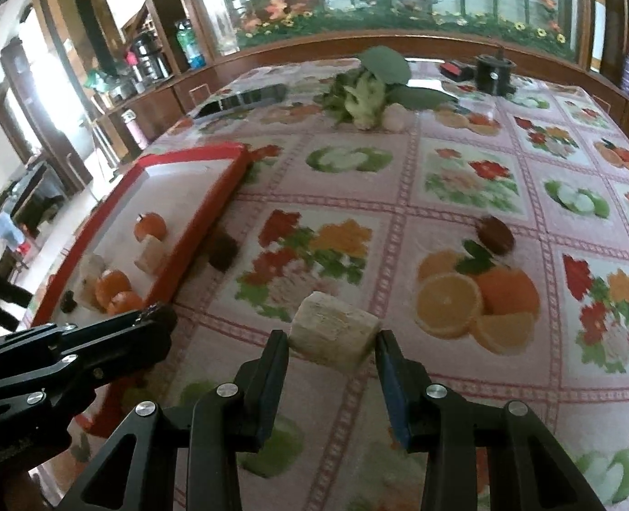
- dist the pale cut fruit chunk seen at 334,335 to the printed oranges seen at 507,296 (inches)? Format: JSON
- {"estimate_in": 4.8}
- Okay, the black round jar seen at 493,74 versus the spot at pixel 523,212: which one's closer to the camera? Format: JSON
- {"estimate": "spot at pixel 523,212"}
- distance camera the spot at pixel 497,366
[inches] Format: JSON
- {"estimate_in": 4.9}
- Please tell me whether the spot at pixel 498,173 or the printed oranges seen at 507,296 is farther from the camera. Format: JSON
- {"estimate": "spot at pixel 498,173"}
